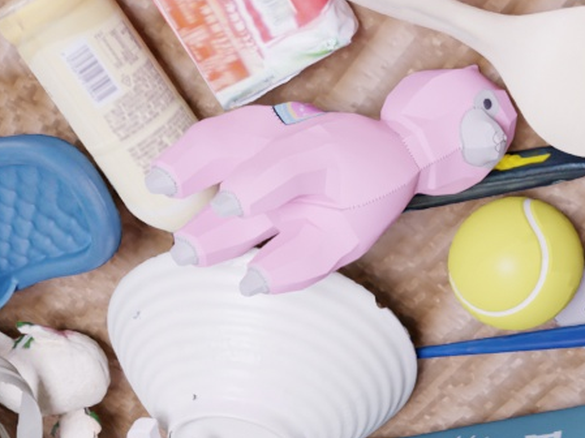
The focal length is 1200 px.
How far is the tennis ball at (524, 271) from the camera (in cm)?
58.8
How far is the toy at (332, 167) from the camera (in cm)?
56.1
